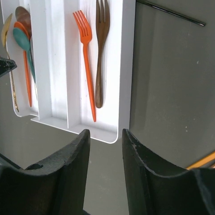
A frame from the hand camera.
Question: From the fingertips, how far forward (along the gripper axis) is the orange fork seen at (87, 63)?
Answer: The orange fork seen at (87, 63): 16.1 cm.

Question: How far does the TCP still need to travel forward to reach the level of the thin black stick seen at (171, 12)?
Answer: About 15.3 cm, forward only.

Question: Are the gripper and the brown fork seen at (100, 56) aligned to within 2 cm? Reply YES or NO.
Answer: NO

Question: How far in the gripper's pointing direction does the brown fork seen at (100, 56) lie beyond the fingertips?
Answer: It's 15.9 cm.

